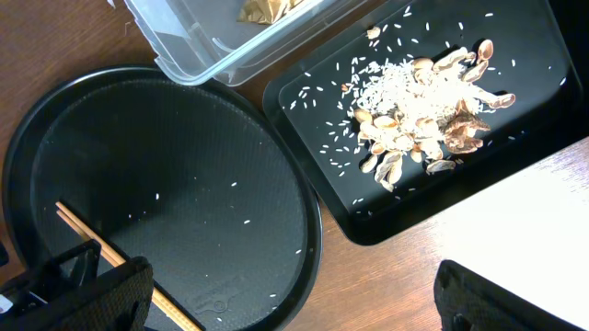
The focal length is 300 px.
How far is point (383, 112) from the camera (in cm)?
29.4
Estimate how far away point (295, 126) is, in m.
0.30
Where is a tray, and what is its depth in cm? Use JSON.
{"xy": [537, 127], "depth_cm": 28.8}
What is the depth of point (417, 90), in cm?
28.4
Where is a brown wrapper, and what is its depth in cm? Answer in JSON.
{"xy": [262, 13], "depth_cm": 25.8}
